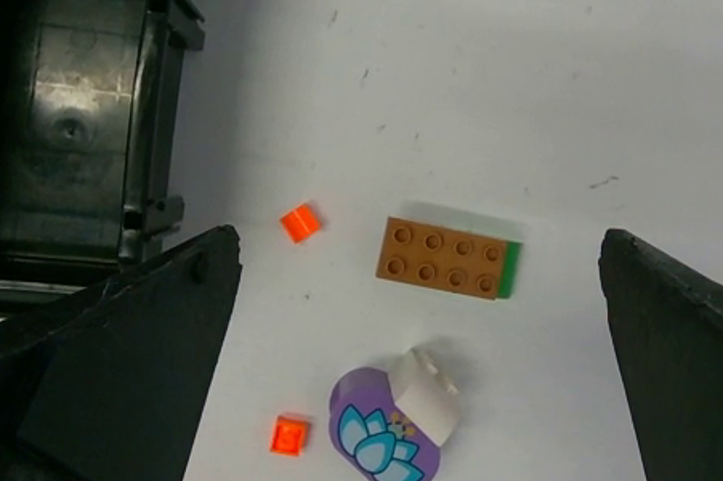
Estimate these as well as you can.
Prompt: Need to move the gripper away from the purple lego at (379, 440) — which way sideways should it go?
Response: right

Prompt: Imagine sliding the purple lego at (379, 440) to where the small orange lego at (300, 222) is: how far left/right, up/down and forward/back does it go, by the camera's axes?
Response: left 0.044 metres, up 0.107 metres, forward 0.023 metres

